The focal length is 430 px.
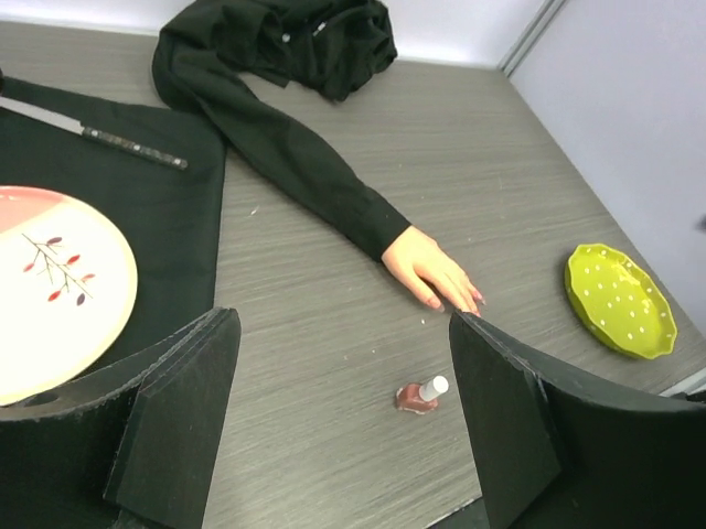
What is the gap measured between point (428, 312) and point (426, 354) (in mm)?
56

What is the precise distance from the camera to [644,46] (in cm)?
75.0

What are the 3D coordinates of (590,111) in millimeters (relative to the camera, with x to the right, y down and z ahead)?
(465, -305, 843)

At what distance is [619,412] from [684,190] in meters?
0.86

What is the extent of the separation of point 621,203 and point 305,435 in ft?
2.45

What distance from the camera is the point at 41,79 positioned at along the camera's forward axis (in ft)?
1.64

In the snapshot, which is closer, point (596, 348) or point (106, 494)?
point (106, 494)

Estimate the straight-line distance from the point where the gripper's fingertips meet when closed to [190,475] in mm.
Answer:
67

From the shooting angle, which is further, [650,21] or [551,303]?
[650,21]

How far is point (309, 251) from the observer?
0.51 metres

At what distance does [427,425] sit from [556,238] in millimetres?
418

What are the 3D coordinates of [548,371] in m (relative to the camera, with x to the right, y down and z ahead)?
(0.041, 0.022, 0.091)

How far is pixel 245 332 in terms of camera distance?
0.43m

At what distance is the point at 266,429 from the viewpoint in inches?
15.25

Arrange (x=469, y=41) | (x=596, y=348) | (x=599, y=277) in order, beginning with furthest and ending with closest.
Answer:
(x=469, y=41)
(x=599, y=277)
(x=596, y=348)

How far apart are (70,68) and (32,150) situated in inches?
5.76

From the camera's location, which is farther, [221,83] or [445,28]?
[445,28]

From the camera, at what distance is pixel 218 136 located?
525 millimetres

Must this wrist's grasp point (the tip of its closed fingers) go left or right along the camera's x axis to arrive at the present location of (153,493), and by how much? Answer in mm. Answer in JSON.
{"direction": "left", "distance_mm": 36}

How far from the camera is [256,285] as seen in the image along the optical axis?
459 mm

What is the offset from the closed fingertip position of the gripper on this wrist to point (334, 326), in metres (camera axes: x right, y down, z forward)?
(-0.017, 0.046, 0.318)

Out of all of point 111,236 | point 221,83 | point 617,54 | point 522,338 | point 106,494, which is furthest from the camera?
point 617,54

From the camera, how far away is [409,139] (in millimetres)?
697

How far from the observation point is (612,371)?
58.9cm

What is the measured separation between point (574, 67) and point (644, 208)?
1.042 feet

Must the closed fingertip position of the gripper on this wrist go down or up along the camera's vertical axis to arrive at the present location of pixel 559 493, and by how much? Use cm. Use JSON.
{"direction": "down", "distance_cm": 2.1}

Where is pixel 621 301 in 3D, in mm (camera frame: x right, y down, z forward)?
(414, 54, 664)
